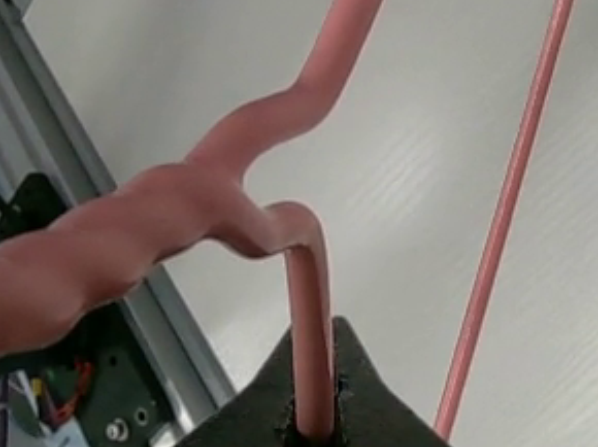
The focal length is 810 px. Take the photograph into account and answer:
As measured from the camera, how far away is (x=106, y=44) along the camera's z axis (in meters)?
0.52

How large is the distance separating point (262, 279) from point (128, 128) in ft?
0.46

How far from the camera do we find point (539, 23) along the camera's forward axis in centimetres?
33.6

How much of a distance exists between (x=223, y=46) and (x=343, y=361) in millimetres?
355

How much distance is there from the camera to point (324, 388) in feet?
0.35

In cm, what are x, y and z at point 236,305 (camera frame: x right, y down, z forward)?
(-3.4, 4.5, 44.6)

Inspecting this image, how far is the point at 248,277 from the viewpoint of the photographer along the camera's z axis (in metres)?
0.44

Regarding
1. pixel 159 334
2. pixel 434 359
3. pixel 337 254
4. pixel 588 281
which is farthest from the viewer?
pixel 159 334

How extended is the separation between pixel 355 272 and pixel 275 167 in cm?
7.4

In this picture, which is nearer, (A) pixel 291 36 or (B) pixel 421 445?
(B) pixel 421 445

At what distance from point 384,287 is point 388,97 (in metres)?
0.09

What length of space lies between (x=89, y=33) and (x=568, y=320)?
35.8 cm

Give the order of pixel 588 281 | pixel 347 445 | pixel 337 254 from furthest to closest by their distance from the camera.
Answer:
pixel 337 254 → pixel 588 281 → pixel 347 445

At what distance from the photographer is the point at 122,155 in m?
0.51

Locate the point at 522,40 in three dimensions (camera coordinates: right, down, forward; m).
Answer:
(0.096, -0.078, 0.340)

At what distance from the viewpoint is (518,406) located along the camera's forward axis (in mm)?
341

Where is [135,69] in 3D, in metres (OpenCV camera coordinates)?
(-0.100, -0.095, 0.501)

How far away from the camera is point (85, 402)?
0.51 metres

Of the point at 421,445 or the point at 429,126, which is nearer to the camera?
the point at 421,445

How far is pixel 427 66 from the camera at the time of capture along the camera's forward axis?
37.0 cm

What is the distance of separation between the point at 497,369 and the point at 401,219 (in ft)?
0.27

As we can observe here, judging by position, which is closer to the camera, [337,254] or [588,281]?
[588,281]

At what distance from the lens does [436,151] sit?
0.37 m
